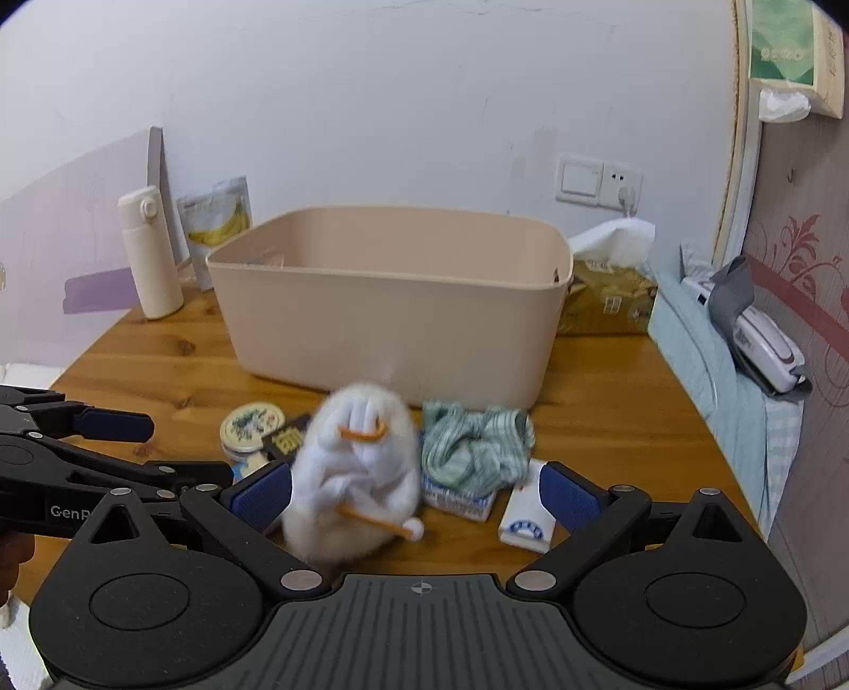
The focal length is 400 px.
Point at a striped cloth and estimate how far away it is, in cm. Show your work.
Location: (476, 454)
Endpoints: (422, 446), (529, 457)
Size in the image = √((529 - 422)² + (457 - 446)²) = 108 px
Physical size ≈ 6.2 cm
Distance = focal length × physical size / size in the image = 400 × 6.2 / 108 = 23.0 cm
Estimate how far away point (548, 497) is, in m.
0.120
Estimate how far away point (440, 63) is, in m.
0.524
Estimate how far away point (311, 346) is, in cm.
29.5
